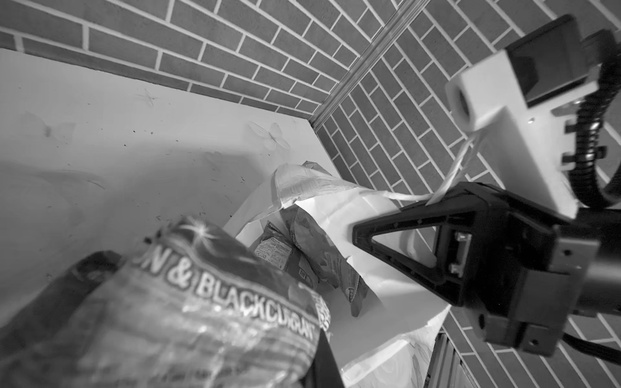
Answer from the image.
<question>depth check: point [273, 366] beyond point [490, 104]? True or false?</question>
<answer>false</answer>
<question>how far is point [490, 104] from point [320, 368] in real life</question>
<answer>142mm</answer>
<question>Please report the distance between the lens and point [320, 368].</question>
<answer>69mm</answer>
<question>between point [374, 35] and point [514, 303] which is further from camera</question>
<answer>point [374, 35]</answer>
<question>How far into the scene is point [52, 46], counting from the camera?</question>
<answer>292mm</answer>
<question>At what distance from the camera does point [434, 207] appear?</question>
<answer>146mm</answer>
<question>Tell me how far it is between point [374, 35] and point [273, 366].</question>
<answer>737mm</answer>
